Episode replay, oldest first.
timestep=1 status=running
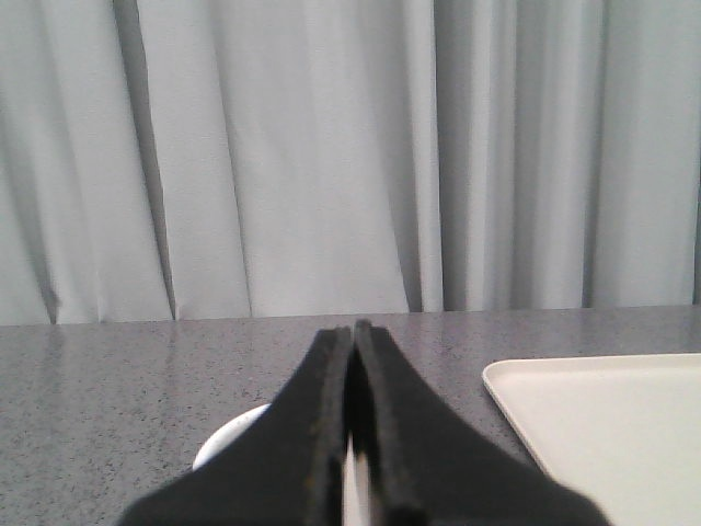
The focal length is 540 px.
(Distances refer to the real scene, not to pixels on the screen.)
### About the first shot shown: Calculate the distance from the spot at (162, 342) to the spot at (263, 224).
About 18cm.

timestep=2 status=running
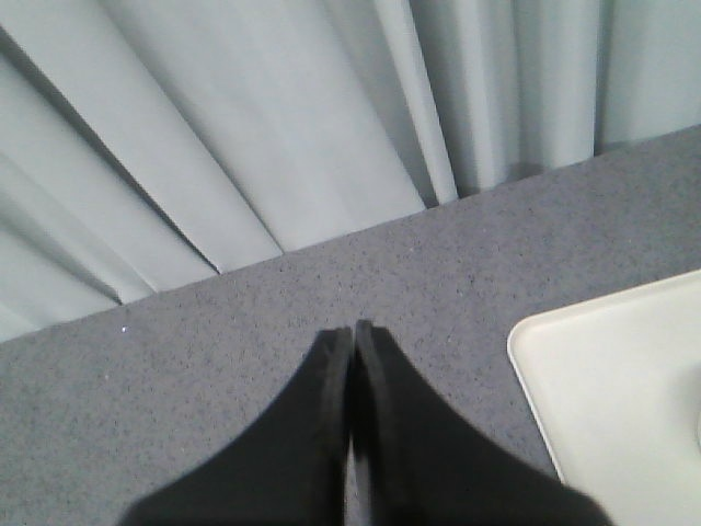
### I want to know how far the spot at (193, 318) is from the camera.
I'd say 66cm.

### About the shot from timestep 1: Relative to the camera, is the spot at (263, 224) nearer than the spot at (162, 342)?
Nope.

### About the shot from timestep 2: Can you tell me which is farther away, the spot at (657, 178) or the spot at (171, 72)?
The more distant is the spot at (657, 178).

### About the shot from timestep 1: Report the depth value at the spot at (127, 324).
Roughly 62cm.

